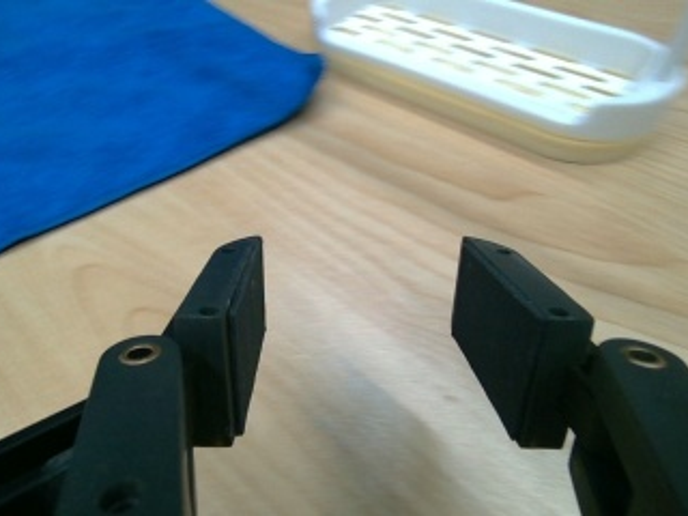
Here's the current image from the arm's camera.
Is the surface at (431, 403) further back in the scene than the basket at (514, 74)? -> No
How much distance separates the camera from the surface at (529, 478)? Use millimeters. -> Approximately 116 millimeters.
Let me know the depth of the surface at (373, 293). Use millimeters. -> 150 millimeters.
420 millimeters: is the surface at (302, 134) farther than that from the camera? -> No
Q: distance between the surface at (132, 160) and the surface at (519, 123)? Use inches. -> Close to 6.2 inches.
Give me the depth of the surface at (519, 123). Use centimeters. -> Depth: 18.8 centimeters.
